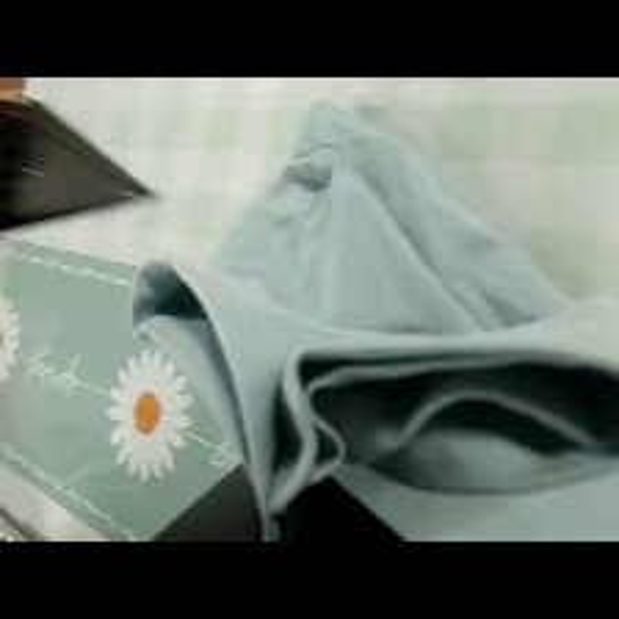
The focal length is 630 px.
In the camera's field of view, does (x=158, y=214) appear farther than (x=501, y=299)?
Yes

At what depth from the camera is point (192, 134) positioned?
1.880 feet

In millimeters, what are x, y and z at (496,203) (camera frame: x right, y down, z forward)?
(142, -88, 395)

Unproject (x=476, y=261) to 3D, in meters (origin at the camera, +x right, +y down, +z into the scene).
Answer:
(0.122, -0.049, 0.373)

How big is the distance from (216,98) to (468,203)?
0.873 ft

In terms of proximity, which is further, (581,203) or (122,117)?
(122,117)

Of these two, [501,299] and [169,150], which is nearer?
[501,299]

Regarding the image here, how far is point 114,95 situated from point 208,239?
242 millimetres

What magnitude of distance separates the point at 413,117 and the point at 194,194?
0.204 meters

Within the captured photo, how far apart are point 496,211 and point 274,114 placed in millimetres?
208

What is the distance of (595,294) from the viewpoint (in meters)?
0.352

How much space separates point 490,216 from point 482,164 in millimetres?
36

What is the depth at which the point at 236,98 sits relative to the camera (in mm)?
544

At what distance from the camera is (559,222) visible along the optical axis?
37.2cm

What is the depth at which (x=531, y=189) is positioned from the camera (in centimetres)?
38.3

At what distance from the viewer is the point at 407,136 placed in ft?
1.430

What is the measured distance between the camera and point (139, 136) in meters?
0.623

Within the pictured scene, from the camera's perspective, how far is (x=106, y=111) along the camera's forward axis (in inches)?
26.18

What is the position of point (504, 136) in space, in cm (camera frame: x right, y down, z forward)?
(14.7, -12.9, 39.6)

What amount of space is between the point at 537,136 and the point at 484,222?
2.29 inches

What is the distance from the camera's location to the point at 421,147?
42.9 centimetres
